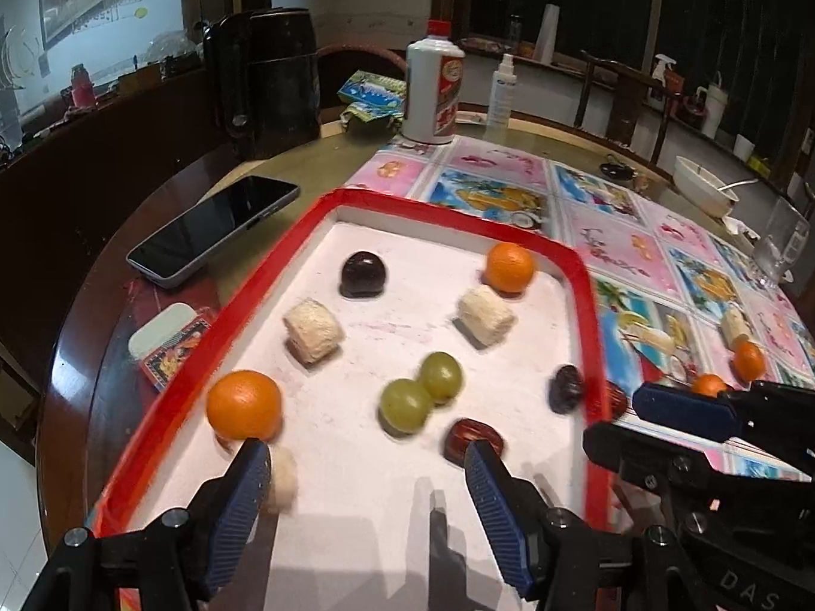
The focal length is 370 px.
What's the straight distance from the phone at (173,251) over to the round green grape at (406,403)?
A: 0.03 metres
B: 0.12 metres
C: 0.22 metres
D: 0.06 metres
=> C
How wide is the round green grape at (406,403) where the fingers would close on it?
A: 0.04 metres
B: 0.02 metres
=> B
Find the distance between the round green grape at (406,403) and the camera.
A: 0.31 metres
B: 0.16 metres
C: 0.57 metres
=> B
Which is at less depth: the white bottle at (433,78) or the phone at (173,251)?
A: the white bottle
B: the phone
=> B
